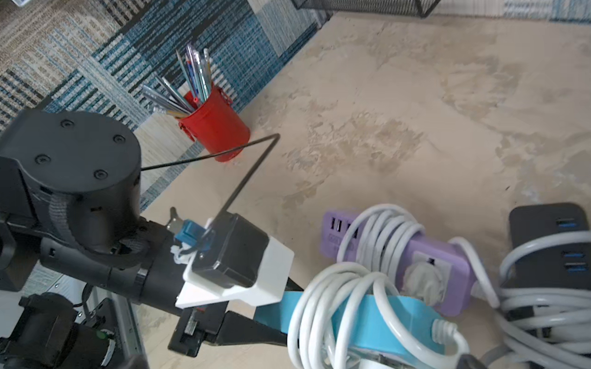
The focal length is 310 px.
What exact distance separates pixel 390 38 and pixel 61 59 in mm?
609

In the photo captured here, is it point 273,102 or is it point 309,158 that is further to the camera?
point 273,102

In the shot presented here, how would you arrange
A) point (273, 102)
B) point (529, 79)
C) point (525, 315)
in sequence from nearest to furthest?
point (525, 315) → point (529, 79) → point (273, 102)

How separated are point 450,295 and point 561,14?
0.427m

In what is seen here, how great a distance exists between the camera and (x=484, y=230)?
321 mm

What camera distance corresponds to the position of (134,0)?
61.5cm

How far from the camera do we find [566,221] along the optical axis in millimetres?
233

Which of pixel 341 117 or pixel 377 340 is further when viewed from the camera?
pixel 341 117

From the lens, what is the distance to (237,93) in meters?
0.795

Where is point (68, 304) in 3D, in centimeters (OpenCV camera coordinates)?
(-31.9, 15.9, 44.2)

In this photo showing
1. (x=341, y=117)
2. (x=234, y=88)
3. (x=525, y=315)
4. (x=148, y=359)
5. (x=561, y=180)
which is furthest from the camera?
(x=234, y=88)

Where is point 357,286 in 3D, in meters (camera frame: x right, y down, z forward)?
(0.041, 0.063, 0.202)

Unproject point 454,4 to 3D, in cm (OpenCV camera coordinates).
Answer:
(27.6, -28.8, 54.6)

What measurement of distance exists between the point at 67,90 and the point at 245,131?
1.109ft

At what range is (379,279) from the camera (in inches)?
7.79

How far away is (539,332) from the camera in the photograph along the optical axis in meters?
0.215

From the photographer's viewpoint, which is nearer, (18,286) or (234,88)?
(18,286)

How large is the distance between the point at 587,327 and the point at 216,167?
585mm

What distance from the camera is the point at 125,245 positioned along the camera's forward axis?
234 millimetres

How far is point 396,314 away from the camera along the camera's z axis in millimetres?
180

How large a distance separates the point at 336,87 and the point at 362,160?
193 millimetres

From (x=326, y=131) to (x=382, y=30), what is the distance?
9.91 inches

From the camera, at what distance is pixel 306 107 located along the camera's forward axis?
60.6 cm
